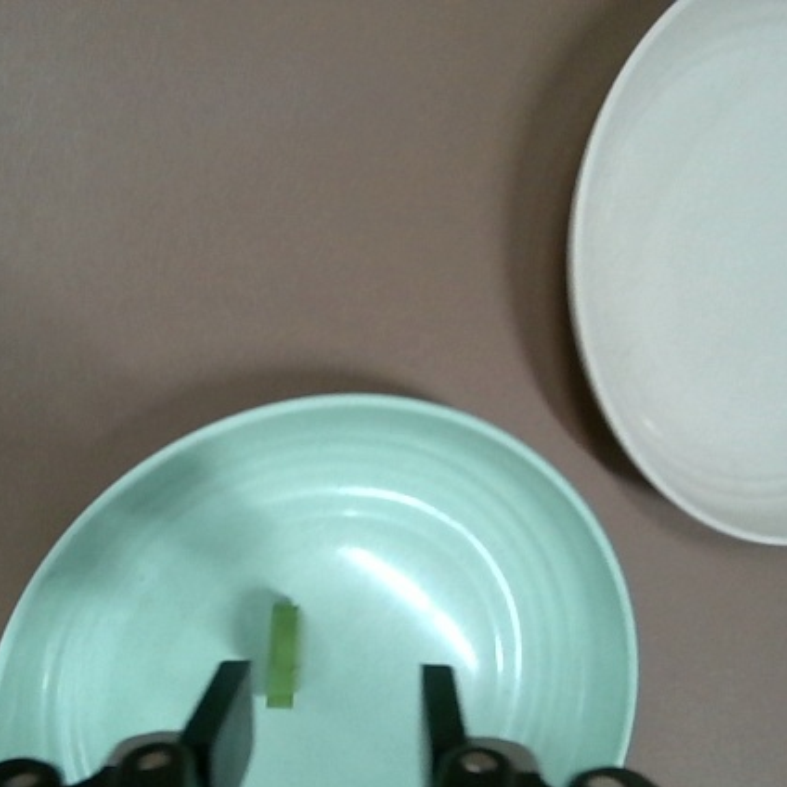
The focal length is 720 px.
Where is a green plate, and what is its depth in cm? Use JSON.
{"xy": [422, 537], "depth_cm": 23.4}
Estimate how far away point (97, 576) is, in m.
0.200
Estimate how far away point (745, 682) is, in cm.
28.9
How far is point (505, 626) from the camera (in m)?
0.245
